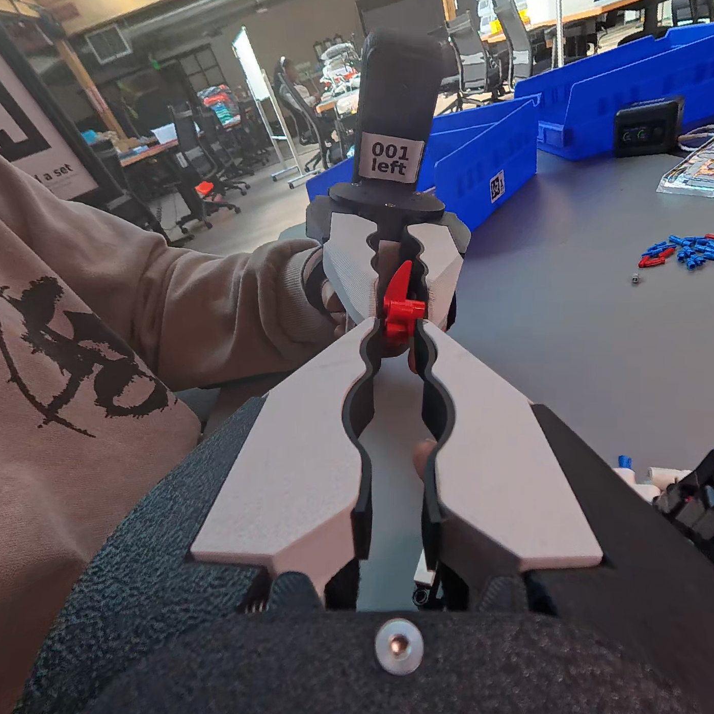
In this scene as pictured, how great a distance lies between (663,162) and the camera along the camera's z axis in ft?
1.58

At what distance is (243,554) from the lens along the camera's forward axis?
6.6 cm

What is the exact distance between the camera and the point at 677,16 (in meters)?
2.88

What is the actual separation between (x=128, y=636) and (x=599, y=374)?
0.897 ft

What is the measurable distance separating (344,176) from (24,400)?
1.536 feet

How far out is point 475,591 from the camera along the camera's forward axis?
75 mm

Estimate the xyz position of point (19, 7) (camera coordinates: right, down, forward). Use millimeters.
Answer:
(-3877, -4076, 5304)

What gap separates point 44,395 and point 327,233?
19.7 cm

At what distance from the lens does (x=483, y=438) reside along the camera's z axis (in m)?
0.08

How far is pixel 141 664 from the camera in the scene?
2.06 inches

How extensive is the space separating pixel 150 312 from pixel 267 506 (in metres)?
0.37

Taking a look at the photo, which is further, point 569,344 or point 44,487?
point 569,344

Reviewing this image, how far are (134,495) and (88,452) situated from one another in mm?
36

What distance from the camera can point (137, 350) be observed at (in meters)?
0.40

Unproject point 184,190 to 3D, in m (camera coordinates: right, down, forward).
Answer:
(-1.705, -1.696, 4.407)

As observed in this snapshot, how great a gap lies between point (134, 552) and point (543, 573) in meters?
0.06

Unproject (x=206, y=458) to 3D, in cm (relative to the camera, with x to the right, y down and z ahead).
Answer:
(-2.9, 2.0, 8.3)

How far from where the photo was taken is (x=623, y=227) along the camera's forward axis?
39.1cm

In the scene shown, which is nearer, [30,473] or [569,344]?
[30,473]

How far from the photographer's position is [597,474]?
0.07 m
